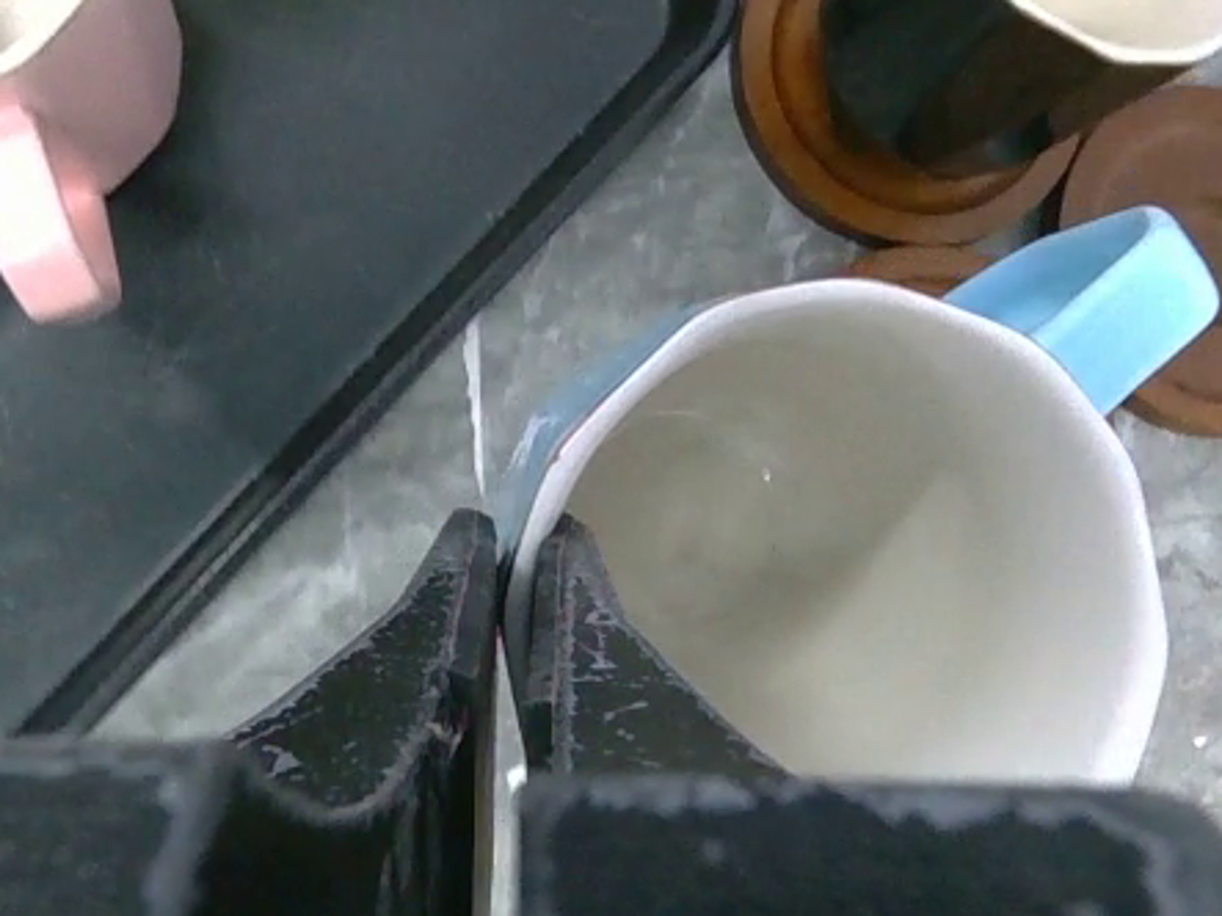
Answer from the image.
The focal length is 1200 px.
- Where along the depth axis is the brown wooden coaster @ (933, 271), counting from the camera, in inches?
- 13.6 in
